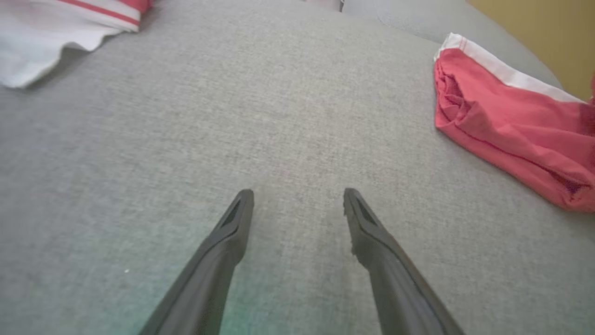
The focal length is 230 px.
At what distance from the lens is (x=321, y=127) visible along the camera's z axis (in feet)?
0.463

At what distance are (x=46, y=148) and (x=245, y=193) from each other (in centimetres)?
10.1

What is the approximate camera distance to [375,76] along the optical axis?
18.9 cm

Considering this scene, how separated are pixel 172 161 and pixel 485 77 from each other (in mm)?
265

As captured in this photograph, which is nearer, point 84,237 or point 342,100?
point 84,237

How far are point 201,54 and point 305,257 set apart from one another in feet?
0.514

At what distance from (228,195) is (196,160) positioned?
0.026 m

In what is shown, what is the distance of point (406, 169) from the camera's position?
0.135 metres

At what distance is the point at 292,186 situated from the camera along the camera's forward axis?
0.116 m

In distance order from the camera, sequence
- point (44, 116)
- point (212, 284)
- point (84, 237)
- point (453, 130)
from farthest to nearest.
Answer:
point (453, 130)
point (44, 116)
point (84, 237)
point (212, 284)

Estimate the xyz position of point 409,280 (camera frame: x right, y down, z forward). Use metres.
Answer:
(0.031, 0.029, 0.063)

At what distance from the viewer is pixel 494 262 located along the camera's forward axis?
0.377 ft

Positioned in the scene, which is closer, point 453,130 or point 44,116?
point 44,116

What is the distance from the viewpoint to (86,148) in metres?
0.107

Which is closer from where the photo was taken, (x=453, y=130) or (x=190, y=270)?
(x=190, y=270)

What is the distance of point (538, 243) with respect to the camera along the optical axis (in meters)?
0.126

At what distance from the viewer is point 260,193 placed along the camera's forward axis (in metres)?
0.111

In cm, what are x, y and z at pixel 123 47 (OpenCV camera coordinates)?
(-12.0, -9.0, 15.1)

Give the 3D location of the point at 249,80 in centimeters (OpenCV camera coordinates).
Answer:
(-3.3, -6.6, 15.4)

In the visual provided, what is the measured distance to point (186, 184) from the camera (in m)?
0.107

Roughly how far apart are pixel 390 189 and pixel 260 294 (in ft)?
0.278

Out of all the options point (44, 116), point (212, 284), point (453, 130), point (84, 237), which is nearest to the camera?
point (212, 284)

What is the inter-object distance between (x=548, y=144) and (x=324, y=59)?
0.169 meters
